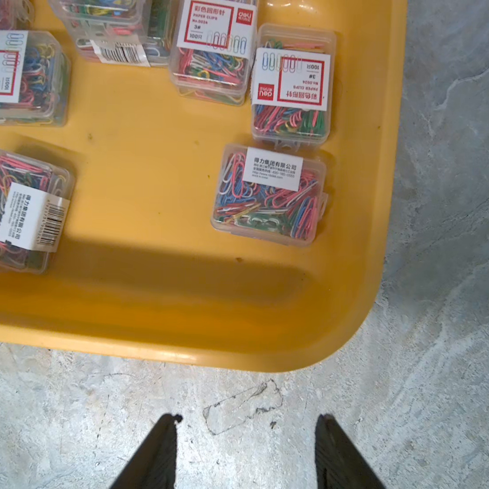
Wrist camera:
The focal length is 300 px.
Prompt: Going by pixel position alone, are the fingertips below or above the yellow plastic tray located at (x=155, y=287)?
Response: Below.

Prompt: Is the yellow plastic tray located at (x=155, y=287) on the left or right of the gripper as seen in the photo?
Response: Left.

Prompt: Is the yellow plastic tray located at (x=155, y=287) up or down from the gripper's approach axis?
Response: Down.

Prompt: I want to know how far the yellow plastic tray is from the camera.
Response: 213 mm.

